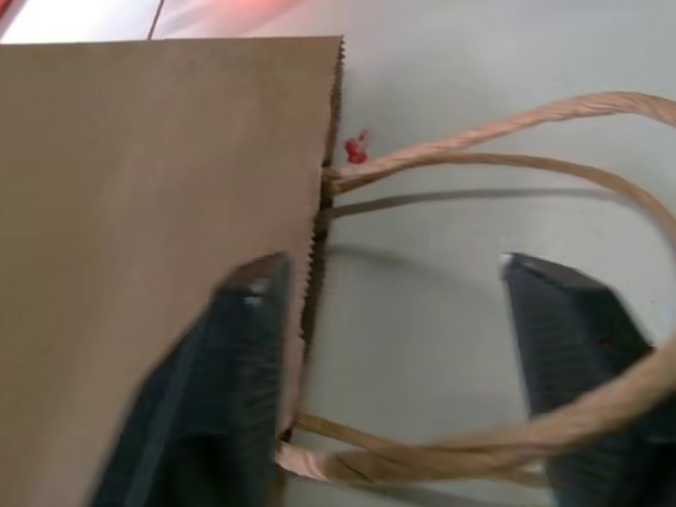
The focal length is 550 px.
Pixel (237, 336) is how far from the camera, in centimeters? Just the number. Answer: 7.2
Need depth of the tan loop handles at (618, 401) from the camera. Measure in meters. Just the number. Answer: 0.063
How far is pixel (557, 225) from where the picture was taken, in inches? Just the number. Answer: 5.7
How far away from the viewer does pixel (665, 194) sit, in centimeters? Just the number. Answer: 13.4
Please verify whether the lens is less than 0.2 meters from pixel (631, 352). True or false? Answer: true
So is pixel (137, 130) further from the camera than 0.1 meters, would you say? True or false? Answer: true
